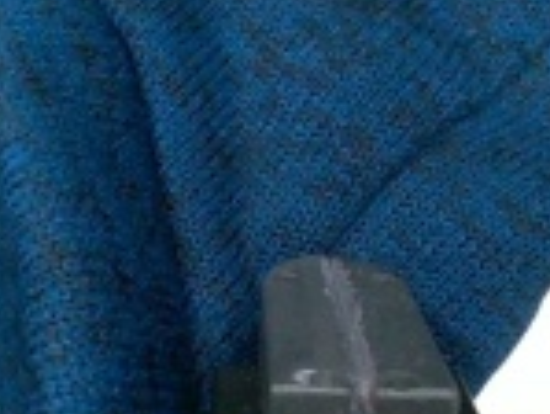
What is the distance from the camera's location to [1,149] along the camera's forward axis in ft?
0.335

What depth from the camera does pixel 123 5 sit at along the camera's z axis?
123 millimetres

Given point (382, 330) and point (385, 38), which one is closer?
point (382, 330)

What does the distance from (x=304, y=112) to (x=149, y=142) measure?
0.022 metres

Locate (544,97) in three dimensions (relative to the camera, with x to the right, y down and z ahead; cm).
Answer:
(3.7, -1.5, 11.4)

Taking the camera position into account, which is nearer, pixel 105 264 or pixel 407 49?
pixel 105 264

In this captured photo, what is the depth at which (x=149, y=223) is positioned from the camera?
106 mm

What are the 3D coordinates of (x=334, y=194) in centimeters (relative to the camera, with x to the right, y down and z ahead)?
(0.8, -0.2, 11.0)

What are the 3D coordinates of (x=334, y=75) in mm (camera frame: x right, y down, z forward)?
(8, -19, 118)

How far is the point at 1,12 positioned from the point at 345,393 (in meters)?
0.072

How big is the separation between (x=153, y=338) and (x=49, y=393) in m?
0.014

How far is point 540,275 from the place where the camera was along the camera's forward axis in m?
0.102

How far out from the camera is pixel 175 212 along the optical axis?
0.110 m

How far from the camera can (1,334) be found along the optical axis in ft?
0.316

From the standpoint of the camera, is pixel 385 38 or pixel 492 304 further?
pixel 385 38

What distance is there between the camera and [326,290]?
0.093 meters

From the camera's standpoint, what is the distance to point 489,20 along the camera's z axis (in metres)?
0.120

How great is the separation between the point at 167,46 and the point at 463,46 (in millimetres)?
43

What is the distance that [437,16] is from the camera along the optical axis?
0.399ft

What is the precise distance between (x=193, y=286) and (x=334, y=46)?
0.042 meters
